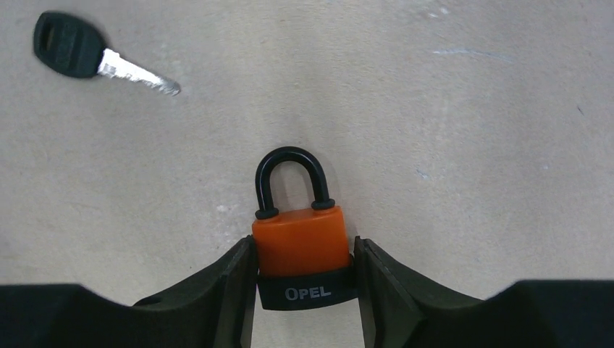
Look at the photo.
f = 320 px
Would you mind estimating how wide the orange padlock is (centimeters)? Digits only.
4.0
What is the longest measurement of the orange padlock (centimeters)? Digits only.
7.1
